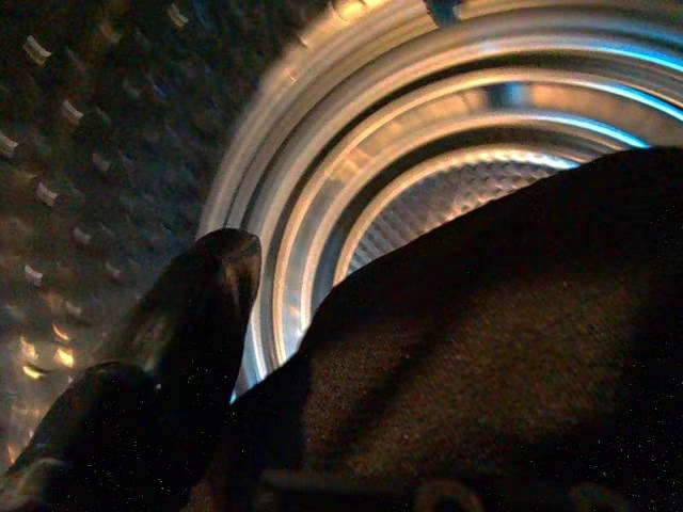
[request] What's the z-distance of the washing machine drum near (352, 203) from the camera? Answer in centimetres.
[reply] 46.6
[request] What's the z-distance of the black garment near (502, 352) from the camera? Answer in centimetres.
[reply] 6.8
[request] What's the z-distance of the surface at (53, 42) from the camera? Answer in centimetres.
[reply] 28.2
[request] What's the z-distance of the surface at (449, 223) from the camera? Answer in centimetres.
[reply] 10.7
